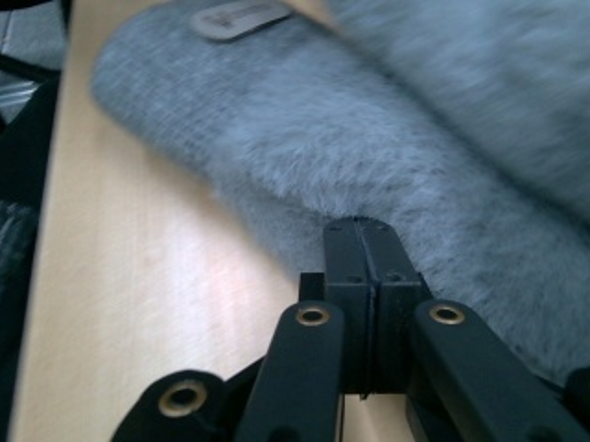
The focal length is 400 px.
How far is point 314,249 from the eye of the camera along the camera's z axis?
11.4 cm

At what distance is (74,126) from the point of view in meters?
0.17

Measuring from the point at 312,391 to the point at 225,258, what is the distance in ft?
0.24

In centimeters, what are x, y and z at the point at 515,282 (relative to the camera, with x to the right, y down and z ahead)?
(5.4, 1.5, 9.4)

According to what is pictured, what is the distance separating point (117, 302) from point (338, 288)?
0.271 feet

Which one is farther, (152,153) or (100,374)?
(152,153)

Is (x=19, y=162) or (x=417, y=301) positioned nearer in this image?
(x=417, y=301)

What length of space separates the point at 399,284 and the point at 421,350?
14 mm

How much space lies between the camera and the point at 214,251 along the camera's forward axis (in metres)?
0.13

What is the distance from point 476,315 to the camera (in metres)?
0.07

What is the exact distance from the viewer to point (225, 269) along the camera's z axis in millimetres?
125

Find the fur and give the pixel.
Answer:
(485, 118)

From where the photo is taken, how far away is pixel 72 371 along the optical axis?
0.387ft

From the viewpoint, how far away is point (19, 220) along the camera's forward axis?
0.23m

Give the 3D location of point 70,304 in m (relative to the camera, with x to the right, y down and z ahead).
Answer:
(-0.069, 0.026, 0.129)

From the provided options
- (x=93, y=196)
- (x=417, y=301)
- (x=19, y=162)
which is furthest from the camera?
(x=19, y=162)

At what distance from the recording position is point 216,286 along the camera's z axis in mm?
130

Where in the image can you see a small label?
(236, 19)
